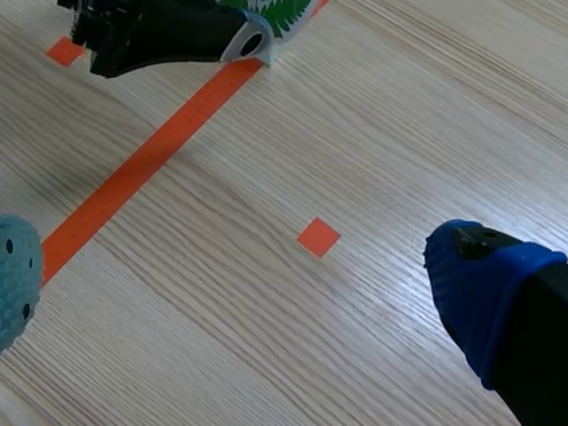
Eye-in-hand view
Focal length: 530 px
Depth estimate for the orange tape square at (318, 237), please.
About 32.6cm

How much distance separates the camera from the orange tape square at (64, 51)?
About 36.4cm

